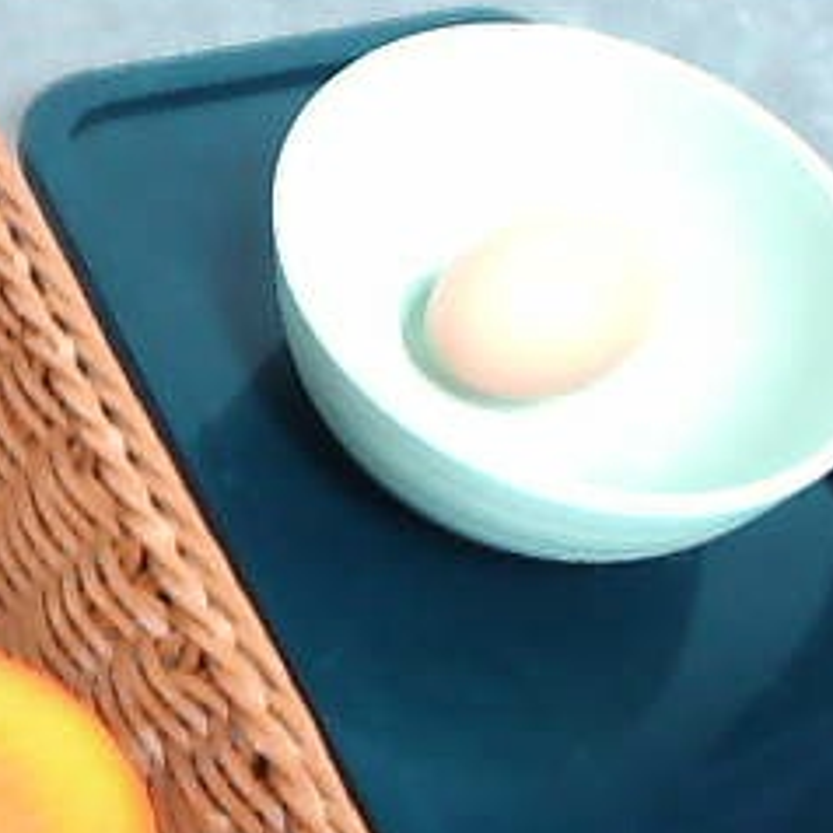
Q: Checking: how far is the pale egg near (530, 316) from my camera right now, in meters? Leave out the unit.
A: 0.366
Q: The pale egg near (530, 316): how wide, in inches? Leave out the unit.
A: 2.2
